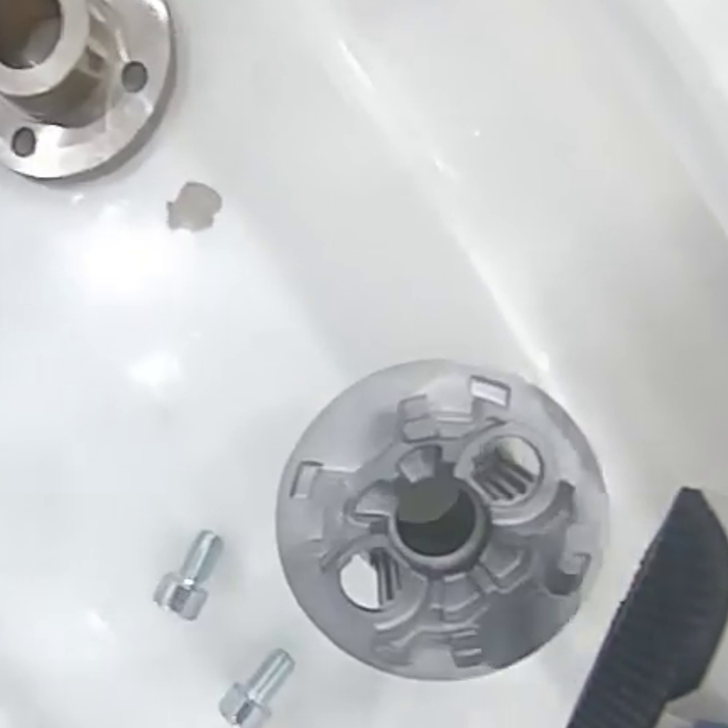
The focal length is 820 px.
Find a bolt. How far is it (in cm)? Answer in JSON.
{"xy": [181, 593], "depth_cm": 21.1}
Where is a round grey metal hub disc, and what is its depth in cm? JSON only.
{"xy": [54, 36], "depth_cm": 18.3}
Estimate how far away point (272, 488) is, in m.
0.208
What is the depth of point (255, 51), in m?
0.190
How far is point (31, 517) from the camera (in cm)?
21.7
